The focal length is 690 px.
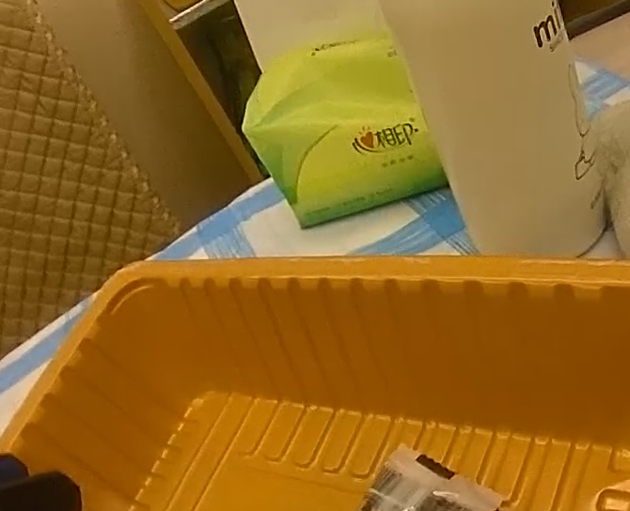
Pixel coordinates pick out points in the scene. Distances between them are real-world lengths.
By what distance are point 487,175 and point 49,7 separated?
1014mm

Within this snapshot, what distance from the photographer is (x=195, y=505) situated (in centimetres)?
29.0

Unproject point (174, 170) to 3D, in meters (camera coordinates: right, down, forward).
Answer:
(-0.259, -0.163, 1.290)

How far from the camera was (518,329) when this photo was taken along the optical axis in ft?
0.731

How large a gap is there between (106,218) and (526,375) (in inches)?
35.83

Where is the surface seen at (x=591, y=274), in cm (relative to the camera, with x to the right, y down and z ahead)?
(8.3, 0.4, 20.2)

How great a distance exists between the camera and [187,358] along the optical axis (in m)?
0.332

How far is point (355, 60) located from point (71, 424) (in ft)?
0.746

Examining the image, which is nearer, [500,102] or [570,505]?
[570,505]

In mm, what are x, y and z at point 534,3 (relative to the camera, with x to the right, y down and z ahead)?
(77, -94, 236)

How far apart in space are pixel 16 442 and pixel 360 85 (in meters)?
0.241

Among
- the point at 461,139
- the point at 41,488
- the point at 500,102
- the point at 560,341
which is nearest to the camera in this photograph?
the point at 41,488

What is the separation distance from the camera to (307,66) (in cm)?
37.2

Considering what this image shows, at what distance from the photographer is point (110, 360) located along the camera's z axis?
0.315m

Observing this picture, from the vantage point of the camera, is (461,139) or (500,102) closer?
(500,102)

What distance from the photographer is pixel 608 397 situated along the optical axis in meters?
0.216

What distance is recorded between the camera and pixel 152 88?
1.202 m

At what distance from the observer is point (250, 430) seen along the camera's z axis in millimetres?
309

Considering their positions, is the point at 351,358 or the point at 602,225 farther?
the point at 602,225

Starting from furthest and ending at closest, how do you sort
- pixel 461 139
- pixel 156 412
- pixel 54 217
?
pixel 54 217 > pixel 156 412 > pixel 461 139

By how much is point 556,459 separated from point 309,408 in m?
0.113

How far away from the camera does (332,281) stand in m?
0.257

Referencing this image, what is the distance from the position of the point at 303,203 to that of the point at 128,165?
27.25 inches
